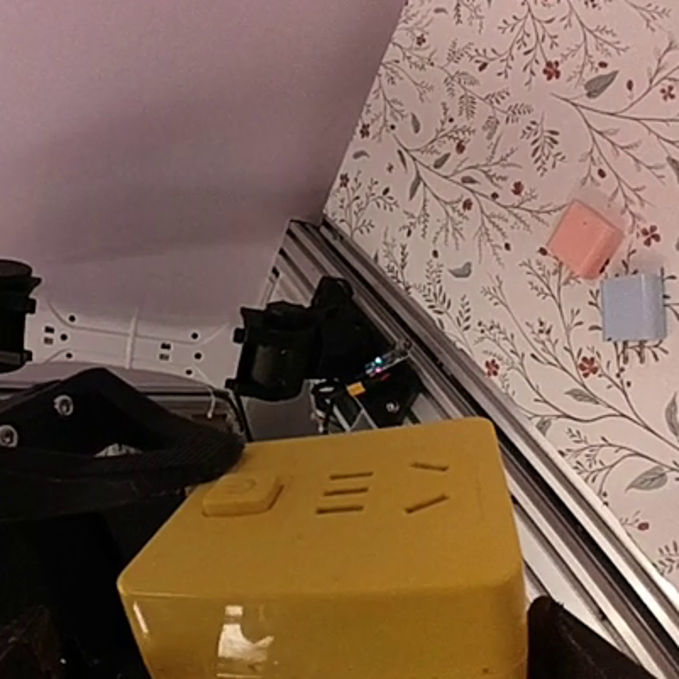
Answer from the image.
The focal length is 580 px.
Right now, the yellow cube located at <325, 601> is 3.1 centimetres from the gripper tips.
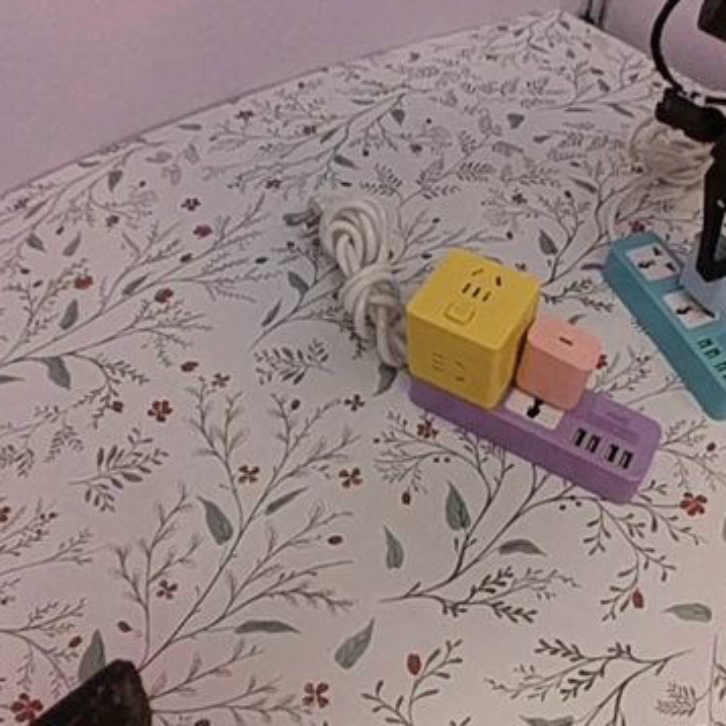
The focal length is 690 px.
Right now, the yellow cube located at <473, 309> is 29.6 centimetres from the gripper tips.
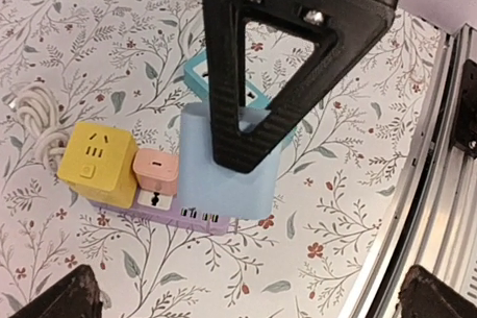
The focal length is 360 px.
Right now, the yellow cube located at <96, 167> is 23.5 centimetres from the gripper tips.
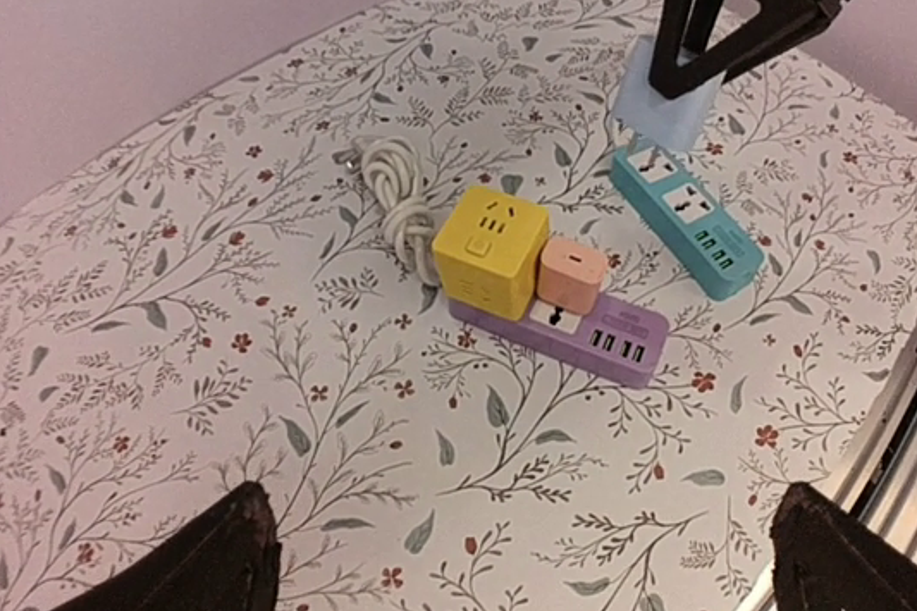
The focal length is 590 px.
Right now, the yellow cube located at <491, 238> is 28.0 centimetres from the gripper tips.
